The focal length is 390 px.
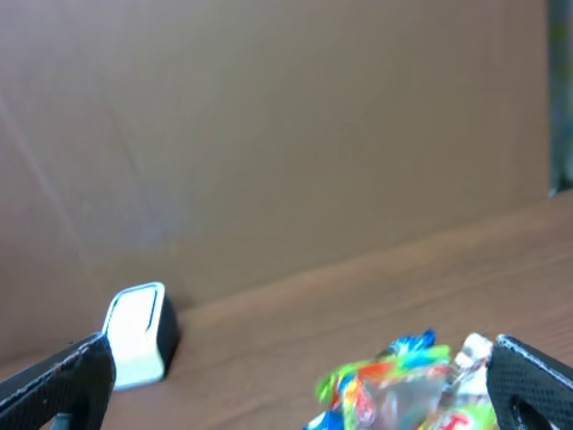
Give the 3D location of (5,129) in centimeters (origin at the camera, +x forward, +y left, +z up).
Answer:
(56.9, 40.8, 12.4)

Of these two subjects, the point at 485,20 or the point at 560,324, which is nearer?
the point at 560,324

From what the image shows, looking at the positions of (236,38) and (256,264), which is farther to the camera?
(256,264)

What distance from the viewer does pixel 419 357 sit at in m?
0.37

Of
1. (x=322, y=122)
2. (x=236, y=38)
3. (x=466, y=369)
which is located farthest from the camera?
(x=322, y=122)

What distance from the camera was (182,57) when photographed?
0.55m

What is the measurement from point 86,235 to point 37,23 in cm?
31.3

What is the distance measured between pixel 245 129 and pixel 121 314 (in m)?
0.33

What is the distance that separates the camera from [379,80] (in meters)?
0.58

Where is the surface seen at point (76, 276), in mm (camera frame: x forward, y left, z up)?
(662, 353, -104)

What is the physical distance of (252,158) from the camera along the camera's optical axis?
0.61 meters

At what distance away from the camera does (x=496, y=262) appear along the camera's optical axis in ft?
1.82

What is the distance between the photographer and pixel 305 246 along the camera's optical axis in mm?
674

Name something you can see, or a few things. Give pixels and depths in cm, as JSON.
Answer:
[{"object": "packets", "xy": [410, 382], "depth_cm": 34.2}, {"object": "scanner", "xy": [139, 335], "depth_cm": 53.9}]

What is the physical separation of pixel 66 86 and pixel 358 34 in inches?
16.75

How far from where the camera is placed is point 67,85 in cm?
55.4

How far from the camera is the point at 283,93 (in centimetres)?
58.0

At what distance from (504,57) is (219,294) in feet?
1.99
